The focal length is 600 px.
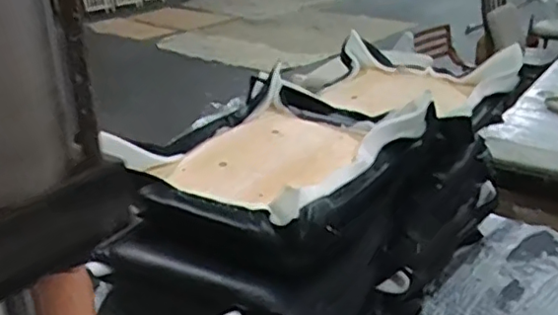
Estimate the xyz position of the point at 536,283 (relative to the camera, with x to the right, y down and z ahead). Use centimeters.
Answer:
(64.6, 31.6, 151.2)

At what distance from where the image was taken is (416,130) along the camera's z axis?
3.829ft

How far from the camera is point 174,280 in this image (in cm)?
107.6

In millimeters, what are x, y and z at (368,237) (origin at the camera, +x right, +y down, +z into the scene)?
(188, 168, 1269)

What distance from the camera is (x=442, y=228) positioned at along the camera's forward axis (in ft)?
4.97

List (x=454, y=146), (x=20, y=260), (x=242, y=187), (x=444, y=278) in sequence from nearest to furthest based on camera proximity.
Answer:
(x=20, y=260) < (x=242, y=187) < (x=454, y=146) < (x=444, y=278)

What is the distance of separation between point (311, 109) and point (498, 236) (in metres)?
0.72

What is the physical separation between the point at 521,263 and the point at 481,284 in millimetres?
167

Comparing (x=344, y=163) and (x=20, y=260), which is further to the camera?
(x=344, y=163)

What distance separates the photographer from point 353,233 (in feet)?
4.04

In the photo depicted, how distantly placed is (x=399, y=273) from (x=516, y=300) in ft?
1.07

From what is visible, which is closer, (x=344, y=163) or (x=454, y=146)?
(x=344, y=163)

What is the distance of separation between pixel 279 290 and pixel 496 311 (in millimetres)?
663

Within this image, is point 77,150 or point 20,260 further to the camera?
point 77,150

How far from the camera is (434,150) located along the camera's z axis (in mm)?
1256

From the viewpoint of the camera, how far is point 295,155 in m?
1.22

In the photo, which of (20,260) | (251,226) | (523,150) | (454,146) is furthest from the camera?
(523,150)

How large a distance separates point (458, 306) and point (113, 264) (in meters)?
0.82

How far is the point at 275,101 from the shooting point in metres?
1.38

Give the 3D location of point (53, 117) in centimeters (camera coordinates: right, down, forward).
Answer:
(-7.5, -1.3, 20.0)

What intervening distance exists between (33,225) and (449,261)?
1.48m

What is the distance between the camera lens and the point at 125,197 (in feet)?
0.74

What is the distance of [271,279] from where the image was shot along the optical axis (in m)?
1.03
